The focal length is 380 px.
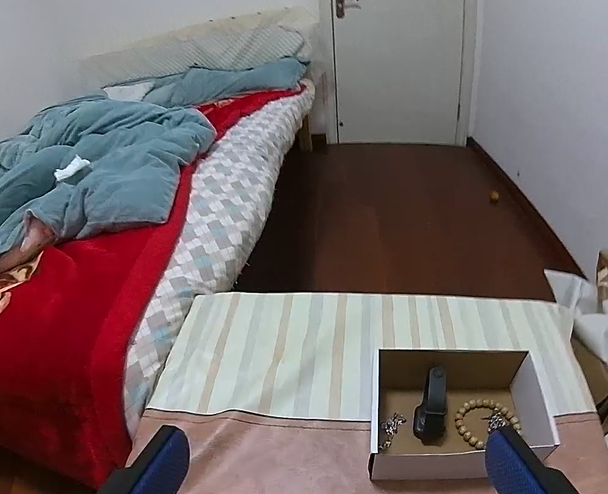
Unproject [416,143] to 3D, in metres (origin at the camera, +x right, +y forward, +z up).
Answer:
(0.708, 2.313, 0.696)

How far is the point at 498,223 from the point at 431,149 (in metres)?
0.90

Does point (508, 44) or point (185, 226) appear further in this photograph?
point (508, 44)

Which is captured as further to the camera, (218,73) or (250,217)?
(218,73)

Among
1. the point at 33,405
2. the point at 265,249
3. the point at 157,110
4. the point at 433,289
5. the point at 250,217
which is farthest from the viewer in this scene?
the point at 265,249

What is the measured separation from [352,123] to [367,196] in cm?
78.7

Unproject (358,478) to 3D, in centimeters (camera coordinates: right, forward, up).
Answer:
(5.0, 30.7, -22.0)

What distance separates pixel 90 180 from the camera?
693mm

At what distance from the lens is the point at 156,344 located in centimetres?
45.4

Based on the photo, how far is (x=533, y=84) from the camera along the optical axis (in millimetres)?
1305

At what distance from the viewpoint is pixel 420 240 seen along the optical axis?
1383 millimetres

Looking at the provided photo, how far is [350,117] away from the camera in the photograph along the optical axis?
2257 mm

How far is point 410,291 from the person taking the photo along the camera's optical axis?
1152mm

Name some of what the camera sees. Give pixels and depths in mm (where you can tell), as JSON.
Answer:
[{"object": "wooden bead bracelet", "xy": [473, 424]}, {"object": "striped cloth", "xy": [302, 358], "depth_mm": 433}, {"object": "open white cardboard box", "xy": [430, 466], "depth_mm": 272}, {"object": "closed door", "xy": [397, 22], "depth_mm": 1865}, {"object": "black wristband", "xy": [430, 407], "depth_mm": 318}]

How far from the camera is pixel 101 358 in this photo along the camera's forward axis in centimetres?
40.5

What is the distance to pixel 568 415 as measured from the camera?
321 mm

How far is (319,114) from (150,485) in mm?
2359

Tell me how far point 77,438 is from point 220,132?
3.180ft
